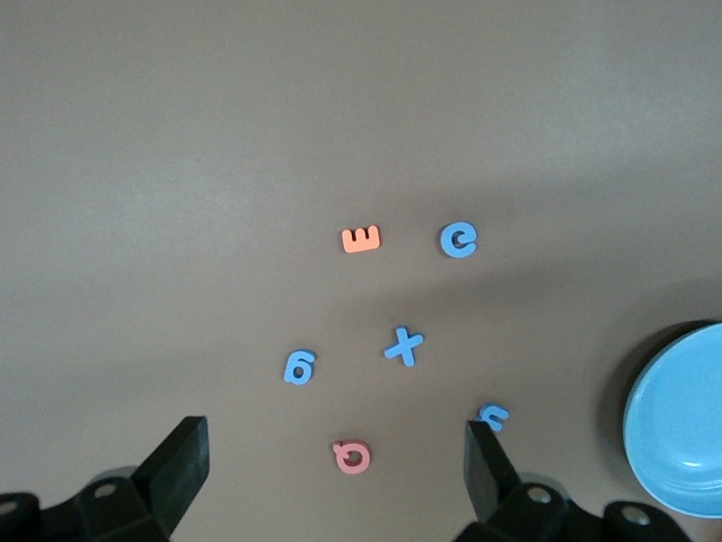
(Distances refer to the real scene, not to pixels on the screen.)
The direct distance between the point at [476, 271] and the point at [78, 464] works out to 427mm.
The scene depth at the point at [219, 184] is 383mm.
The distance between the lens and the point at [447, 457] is 433mm.
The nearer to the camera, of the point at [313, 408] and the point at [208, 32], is the point at [208, 32].
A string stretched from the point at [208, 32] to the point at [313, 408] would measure 345mm.
